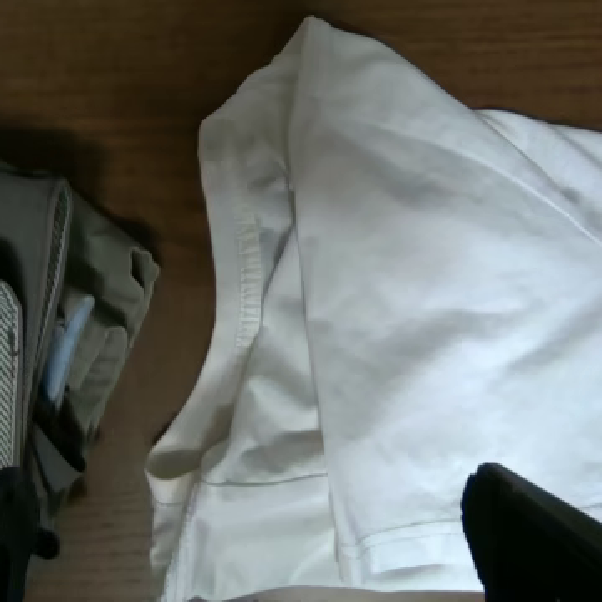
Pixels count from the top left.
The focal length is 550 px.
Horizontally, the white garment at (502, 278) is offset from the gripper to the right.
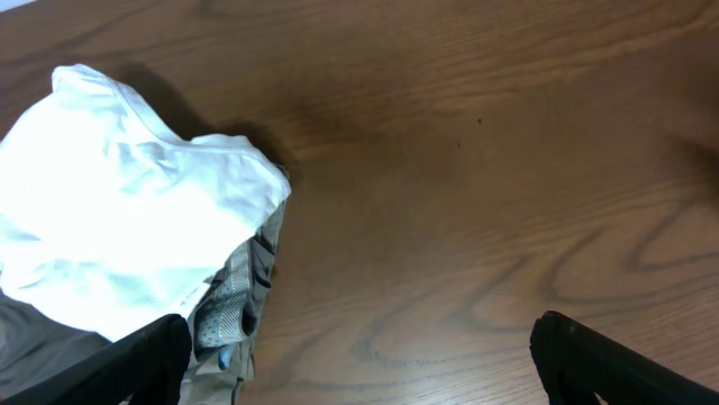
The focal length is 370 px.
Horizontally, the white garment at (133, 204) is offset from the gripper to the left.
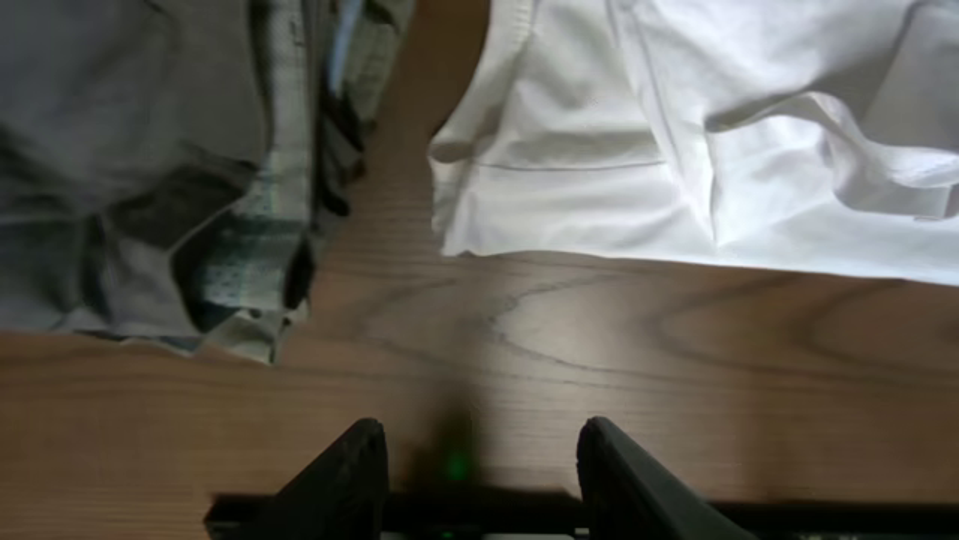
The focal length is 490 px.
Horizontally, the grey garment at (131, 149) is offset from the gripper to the left.
